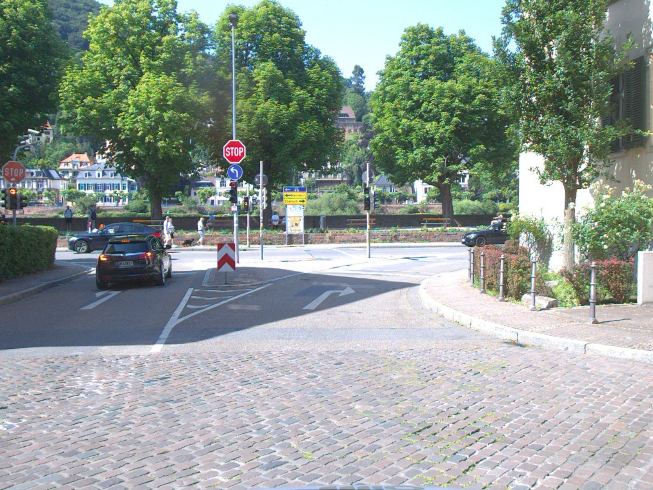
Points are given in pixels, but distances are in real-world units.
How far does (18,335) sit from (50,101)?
3827 centimetres

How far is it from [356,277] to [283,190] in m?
21.8

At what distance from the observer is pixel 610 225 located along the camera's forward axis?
41.0 ft

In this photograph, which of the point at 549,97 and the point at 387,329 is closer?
the point at 387,329

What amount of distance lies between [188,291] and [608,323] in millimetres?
10506

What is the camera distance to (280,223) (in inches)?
1766

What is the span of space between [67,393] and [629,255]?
10.3 metres

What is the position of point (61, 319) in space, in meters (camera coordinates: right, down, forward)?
(-4.92, 1.32, 12.30)

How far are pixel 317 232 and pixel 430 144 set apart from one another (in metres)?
16.5

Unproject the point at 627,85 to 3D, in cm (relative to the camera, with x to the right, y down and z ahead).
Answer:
(683, -346, 1487)

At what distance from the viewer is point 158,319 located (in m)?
12.0

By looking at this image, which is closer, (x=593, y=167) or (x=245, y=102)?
(x=593, y=167)

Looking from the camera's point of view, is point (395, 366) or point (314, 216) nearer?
point (395, 366)

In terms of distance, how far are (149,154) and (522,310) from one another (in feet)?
127

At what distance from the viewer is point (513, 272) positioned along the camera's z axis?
43.2 ft

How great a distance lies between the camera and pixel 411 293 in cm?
1684

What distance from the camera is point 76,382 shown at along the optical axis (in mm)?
7001

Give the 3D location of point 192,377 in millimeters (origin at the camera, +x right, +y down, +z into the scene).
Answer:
(-1461, 1364, 7185)

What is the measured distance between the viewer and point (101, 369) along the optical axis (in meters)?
7.80

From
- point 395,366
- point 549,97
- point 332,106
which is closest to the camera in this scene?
point 395,366

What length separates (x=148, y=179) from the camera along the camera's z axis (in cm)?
4765

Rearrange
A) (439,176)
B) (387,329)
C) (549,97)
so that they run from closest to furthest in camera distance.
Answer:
1. (387,329)
2. (549,97)
3. (439,176)

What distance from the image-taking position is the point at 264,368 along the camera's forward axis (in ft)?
24.6
